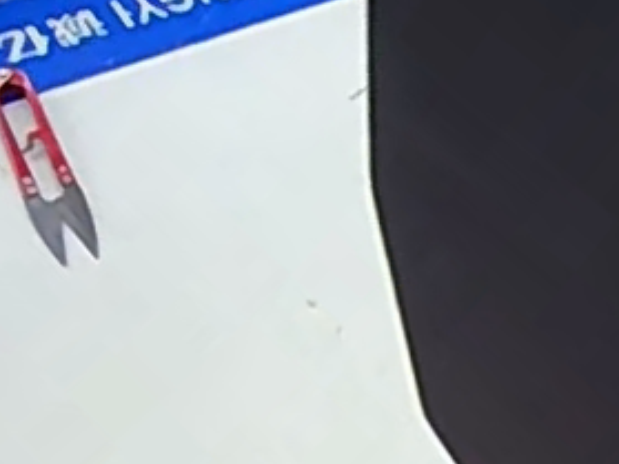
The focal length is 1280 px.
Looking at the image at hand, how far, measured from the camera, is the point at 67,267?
549 mm

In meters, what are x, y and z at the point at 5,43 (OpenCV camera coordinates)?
(-0.153, -0.095, 0.636)

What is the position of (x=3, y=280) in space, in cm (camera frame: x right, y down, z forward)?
(-13.0, 2.0, 53.2)

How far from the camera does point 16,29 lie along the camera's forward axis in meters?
0.645

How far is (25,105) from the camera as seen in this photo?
60.9cm

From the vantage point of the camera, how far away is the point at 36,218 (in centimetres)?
56.3

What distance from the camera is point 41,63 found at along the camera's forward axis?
2.095 ft

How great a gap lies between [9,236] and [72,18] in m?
0.156

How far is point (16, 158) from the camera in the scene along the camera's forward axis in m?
0.582

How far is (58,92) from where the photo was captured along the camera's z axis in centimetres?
62.0

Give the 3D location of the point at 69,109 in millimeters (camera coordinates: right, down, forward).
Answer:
(-114, -58, 604)

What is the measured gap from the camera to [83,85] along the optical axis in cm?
62.1

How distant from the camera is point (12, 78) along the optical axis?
0.619 metres
